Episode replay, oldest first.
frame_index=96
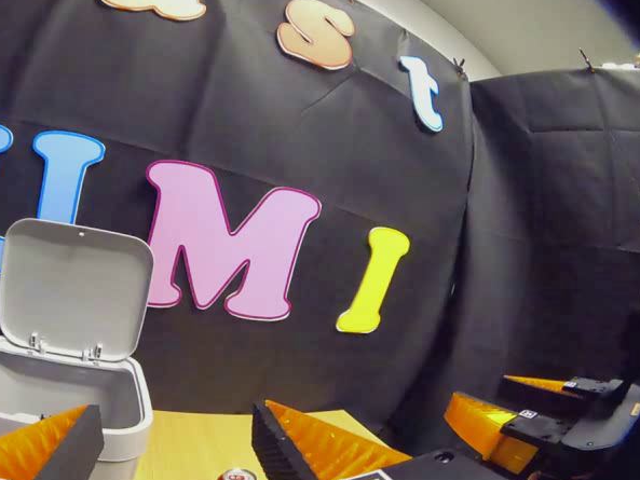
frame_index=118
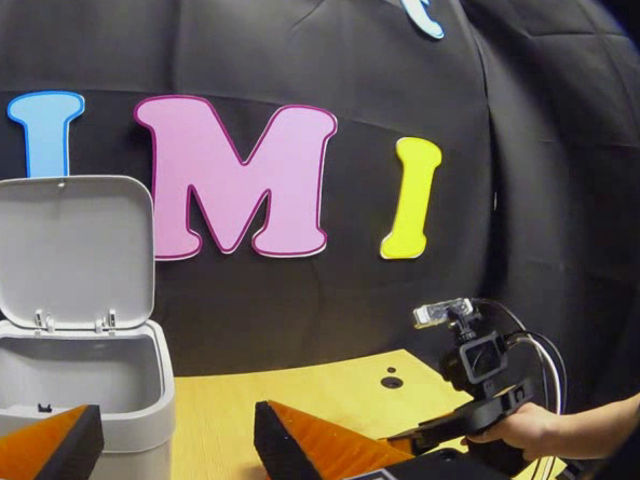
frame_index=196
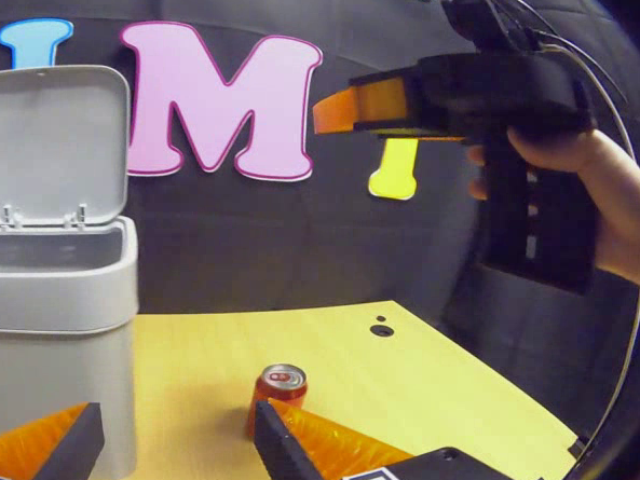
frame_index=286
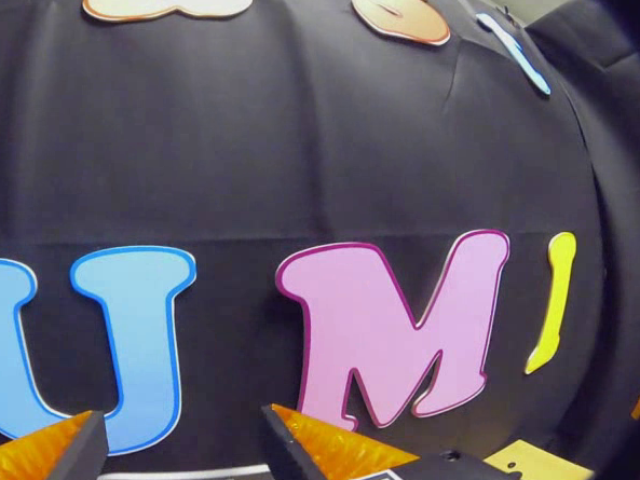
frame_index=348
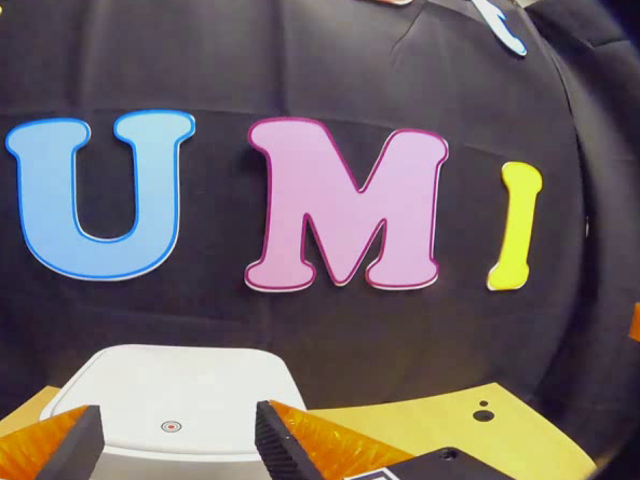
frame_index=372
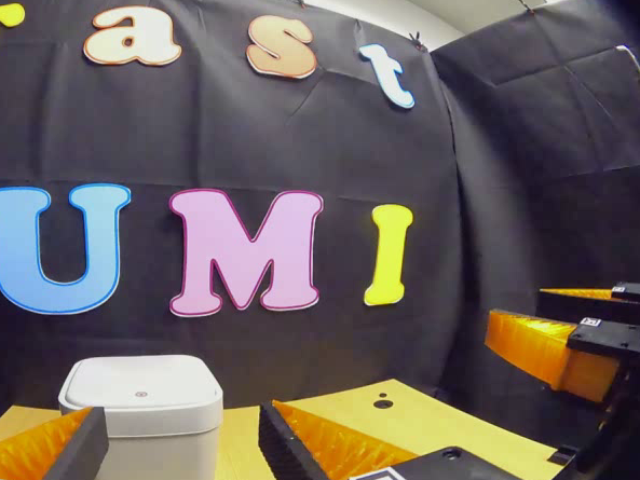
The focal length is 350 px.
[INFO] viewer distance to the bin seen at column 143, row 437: 31cm
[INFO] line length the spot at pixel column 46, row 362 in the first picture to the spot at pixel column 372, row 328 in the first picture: 77cm
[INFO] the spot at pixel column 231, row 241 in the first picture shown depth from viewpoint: 64cm
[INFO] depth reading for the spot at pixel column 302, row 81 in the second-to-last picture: 52cm
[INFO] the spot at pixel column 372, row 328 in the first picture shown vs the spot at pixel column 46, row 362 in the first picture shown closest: The spot at pixel column 46, row 362 in the first picture shown
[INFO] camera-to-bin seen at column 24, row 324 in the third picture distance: 15cm
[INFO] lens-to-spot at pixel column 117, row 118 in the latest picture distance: 60cm
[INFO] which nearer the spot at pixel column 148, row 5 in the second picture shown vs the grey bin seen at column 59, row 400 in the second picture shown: The grey bin seen at column 59, row 400 in the second picture shown
